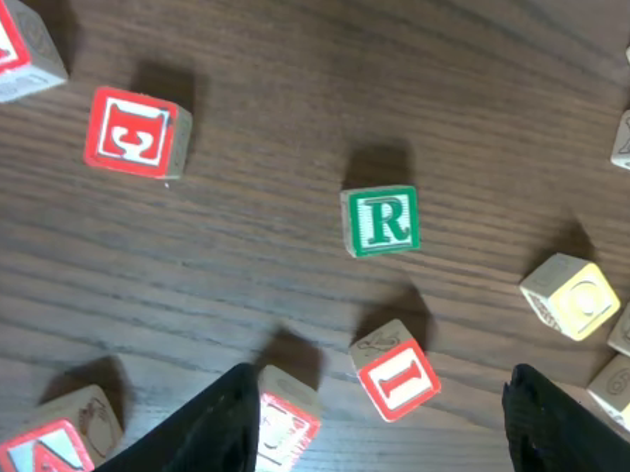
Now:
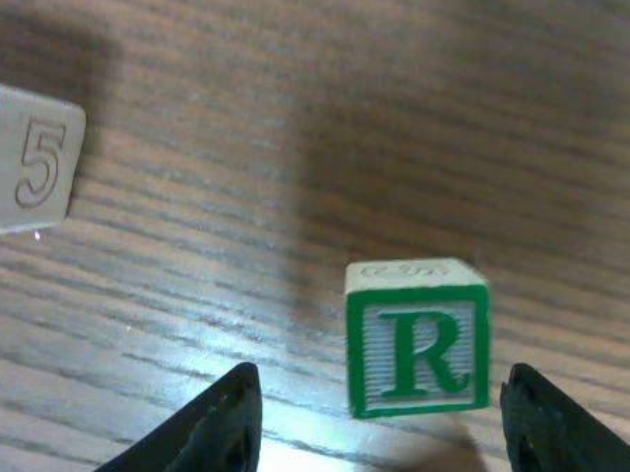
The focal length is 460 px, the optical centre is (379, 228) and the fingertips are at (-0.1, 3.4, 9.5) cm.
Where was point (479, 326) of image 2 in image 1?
[412, 206]
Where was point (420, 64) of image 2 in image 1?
[373, 81]
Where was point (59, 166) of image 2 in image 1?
[184, 145]
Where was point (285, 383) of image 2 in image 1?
[309, 260]
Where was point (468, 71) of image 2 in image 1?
[398, 84]
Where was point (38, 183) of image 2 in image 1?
[179, 154]
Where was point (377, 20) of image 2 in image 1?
[346, 60]
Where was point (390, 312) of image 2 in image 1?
[369, 202]
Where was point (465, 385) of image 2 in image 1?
[407, 234]
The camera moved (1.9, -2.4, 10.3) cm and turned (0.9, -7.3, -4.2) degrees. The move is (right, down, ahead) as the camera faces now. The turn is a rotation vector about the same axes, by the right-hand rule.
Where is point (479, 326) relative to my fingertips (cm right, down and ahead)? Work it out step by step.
In image 1: (412, 206)
Lens distortion: small
Corrected for the turn = (412, 206) rotated by (-0.9, 7.3, 4.2) degrees = (473, 218)
Shift in y = 218 - 326 = -108 px
Pixels from centre = 218 - 228 = -10 px
Depth = (focal length × move down - pixels from centre × move ahead) / shift = (460 × (-2.4) - (-10) × 10.3) / (-108) = (-1104 - (-103)) / (-108) = -1001 / (-108) = 9.3 cm
Right of the camera = (x - centre x) × depth / focal length = (479 - 379) × 9.3 / 460 = 2.0 cm
Down from the camera = (y - centre y) × depth / focal length = (326 - 228) × 9.3 / 460 = 2.0 cm
Offset = (right, down, depth) - fingertips = (2.0, 2.0, 9.3) - (-0.1, 3.4, 9.5) = (2.1, -1.4, -0.2) cm
Between the fingers? maybe
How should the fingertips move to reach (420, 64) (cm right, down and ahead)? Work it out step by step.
In image 1: (373, 81)
Lens distortion: small
Corrected for the turn = (373, 81) rotated by (-0.9, 7.3, 4.2) degrees = (442, 90)
Shift in y = 90 - 64 = 26 px
Pixels from centre = 90 - 228 = -138 px
Depth = (focal length × move down - pixels from centre × move ahead) / shift = (460 × (-2.4) - (-138) × 10.3) / 26 = (-1104 - (-1421.4)) / 26 = 317.4 / 26 = 12.2 cm
Right of the camera = (x - centre x) × depth / focal length = (420 - 379) × 12.2 / 460 = 1.1 cm
Down from the camera = (y - centre y) × depth / focal length = (64 - 228) × 12.2 / 460 = -4.3 cm
Offset = (right, down, depth) - fingertips = (1.1, -4.3, 12.2) - (-0.1, 3.4, 9.5) = (1.2, -7.7, 2.7) cm
Between the fingers? no
